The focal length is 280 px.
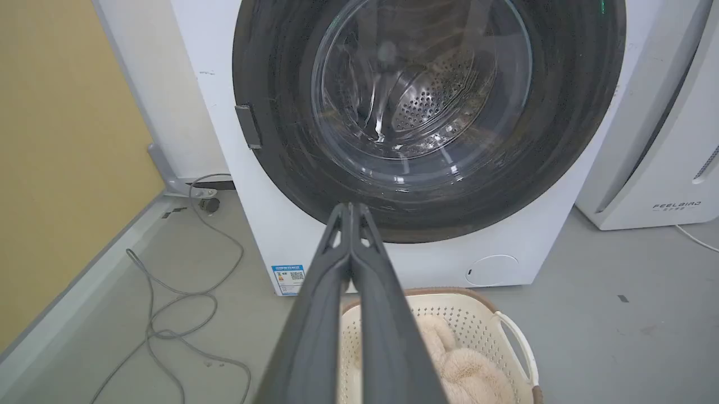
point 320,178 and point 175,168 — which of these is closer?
point 320,178

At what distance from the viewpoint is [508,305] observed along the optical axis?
0.627 m

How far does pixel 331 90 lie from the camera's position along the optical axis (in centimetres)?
40.5

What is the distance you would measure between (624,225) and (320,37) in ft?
3.144

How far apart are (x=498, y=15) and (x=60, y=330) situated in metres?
1.135

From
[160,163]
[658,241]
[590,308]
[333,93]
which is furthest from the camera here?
[160,163]

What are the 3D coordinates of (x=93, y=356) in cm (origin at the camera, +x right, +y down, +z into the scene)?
(-60.1, 37.0, 59.7)

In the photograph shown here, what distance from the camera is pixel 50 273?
63.3 centimetres

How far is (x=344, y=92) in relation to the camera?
1.356 ft

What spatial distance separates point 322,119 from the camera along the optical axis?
0.422m

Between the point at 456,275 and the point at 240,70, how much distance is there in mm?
562

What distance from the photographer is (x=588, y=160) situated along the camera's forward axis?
43.4 cm

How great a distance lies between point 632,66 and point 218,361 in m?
0.882

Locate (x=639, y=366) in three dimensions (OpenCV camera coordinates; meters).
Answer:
(0.554, 0.334, 0.491)

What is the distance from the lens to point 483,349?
47.6cm

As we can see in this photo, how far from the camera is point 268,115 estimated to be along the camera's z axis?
1.215ft

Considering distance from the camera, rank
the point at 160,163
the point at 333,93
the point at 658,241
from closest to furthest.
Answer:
the point at 333,93 < the point at 658,241 < the point at 160,163

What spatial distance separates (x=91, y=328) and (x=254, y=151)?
27.71 inches

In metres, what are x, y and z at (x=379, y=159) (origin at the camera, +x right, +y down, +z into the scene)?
(0.041, -0.063, 0.477)

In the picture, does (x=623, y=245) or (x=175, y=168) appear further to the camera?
(x=175, y=168)

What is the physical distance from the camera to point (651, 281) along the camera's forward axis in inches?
24.87

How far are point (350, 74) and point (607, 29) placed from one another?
0.313m

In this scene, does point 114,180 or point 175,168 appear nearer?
point 114,180
